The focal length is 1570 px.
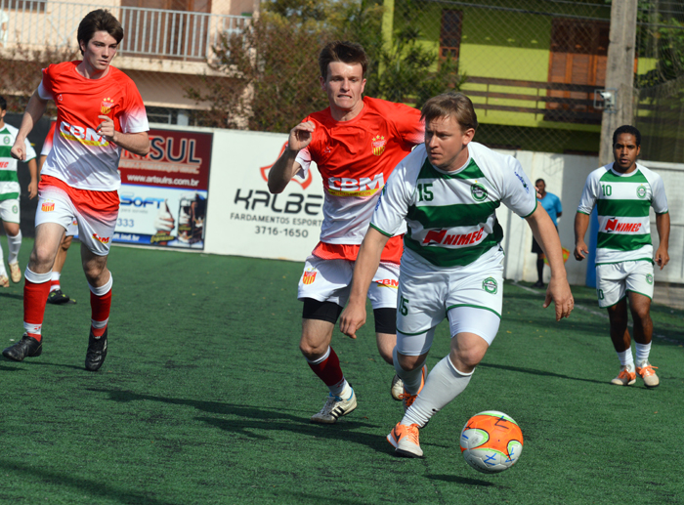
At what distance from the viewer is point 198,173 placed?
32437 mm

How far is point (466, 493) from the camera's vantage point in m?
6.51

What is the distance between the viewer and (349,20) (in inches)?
1549

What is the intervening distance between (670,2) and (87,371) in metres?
19.6

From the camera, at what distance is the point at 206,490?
20.0 feet

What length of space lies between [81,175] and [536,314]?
12235 mm

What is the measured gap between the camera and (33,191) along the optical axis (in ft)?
57.1

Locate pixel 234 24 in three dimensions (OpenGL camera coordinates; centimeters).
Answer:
(-299, 631, -4362)

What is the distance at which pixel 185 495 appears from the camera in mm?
5934

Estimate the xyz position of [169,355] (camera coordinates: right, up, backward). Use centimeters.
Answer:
(-135, -80, -1230)

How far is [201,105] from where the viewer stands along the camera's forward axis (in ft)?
140

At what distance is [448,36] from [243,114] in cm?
1207

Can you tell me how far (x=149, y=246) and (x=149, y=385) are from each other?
22.5 meters

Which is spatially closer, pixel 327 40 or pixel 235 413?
pixel 235 413

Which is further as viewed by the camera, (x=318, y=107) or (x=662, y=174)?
(x=318, y=107)

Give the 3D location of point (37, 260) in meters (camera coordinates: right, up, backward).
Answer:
(-1.98, -0.05, -10.24)

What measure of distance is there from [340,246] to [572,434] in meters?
1.72

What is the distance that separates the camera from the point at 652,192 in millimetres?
13289

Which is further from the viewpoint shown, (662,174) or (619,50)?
(619,50)

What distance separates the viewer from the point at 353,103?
8.63 m

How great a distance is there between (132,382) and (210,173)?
22537 millimetres

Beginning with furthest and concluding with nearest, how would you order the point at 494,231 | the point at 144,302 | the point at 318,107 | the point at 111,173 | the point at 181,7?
the point at 181,7
the point at 318,107
the point at 144,302
the point at 111,173
the point at 494,231

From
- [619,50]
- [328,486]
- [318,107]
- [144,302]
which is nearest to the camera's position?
[328,486]
